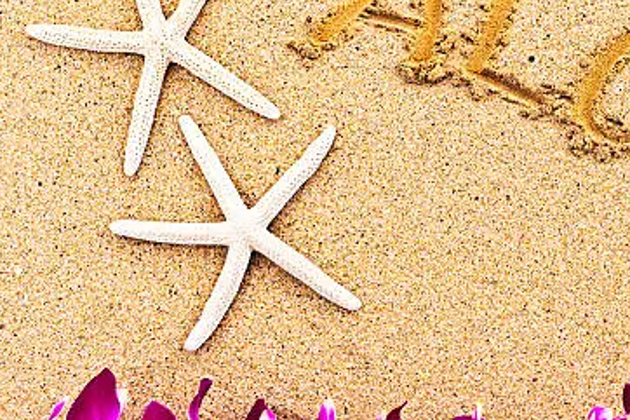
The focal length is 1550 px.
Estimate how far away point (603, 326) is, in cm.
60.5
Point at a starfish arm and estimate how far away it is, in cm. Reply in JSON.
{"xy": [143, 110], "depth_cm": 61.2}
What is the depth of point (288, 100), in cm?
61.8
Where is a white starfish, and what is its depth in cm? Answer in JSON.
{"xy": [159, 37], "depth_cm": 61.2}
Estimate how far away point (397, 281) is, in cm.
60.9
